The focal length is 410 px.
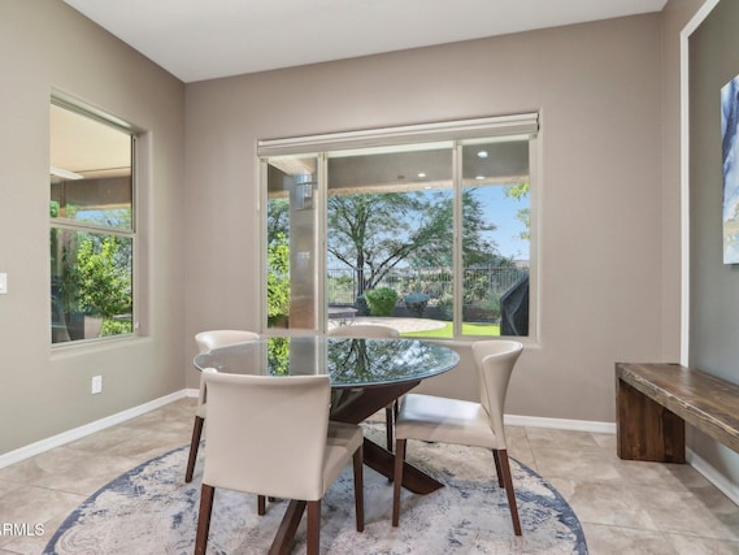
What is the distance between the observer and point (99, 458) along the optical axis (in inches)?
97.3

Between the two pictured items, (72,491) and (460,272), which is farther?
(460,272)

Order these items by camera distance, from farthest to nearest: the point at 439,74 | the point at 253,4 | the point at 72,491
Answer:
the point at 439,74 > the point at 253,4 > the point at 72,491

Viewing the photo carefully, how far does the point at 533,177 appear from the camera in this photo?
3.13m

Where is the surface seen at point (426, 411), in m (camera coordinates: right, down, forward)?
(0.27, 0.65, 1.98)

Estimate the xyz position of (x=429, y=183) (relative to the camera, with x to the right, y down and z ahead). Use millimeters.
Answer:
(499, -783, 3438)

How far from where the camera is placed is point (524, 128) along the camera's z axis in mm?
3059

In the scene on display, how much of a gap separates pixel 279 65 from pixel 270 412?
10.4 ft

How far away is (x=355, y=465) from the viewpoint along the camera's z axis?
5.61ft

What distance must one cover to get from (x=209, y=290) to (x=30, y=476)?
1855 millimetres

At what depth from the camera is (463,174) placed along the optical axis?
3325 mm

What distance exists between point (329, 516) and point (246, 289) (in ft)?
7.44

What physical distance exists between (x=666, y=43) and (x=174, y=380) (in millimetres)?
4598

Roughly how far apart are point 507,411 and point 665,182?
1945 mm

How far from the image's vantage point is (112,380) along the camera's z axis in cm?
306

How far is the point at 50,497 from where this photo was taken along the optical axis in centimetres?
201

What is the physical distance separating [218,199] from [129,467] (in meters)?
2.28

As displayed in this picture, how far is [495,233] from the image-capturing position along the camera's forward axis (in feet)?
10.7

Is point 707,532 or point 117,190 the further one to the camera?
point 117,190

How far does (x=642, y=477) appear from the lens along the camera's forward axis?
2.25 m

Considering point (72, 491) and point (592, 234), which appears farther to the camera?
point (592, 234)

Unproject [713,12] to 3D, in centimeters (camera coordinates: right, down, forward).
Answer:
(187, -144, 224)

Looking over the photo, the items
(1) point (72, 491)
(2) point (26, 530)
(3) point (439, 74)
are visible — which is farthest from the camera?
(3) point (439, 74)
